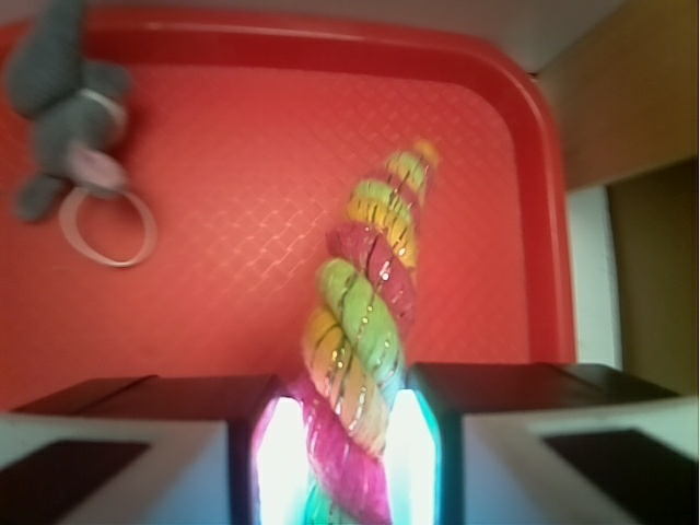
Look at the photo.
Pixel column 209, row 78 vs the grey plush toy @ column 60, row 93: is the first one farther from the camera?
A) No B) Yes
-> B) Yes
